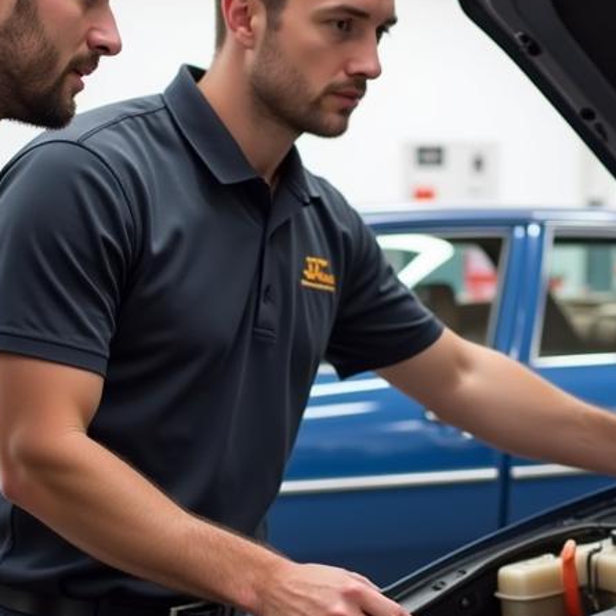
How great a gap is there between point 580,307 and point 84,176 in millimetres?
3391

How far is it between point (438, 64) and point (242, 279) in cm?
1038

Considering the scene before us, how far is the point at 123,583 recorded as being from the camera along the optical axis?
227 cm

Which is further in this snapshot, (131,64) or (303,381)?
(131,64)

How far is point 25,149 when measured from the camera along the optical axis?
2.40m

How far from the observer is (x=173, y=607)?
232 centimetres

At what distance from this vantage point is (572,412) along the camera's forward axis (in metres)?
2.77

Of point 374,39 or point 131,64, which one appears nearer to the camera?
point 374,39

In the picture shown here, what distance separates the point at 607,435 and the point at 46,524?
1036mm

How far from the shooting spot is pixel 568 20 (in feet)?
8.29

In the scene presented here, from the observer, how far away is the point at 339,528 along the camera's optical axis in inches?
175

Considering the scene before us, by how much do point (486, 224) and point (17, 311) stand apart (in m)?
2.92

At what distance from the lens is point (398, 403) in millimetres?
4512

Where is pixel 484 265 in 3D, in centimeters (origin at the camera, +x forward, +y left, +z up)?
(501, -57, 14)

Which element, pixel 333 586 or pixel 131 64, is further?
pixel 131 64

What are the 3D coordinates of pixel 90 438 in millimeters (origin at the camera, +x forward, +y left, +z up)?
(2213, 307, -185)

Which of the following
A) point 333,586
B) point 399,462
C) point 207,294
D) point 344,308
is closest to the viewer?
point 333,586

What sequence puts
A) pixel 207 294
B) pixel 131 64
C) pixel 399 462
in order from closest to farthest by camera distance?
pixel 207 294 < pixel 399 462 < pixel 131 64

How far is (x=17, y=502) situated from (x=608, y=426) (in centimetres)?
108

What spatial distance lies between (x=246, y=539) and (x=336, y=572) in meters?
0.16

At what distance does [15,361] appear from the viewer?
2153 millimetres

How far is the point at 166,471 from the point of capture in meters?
2.32

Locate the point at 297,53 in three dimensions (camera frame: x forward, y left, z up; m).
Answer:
(2.47, 0.02, 0.40)
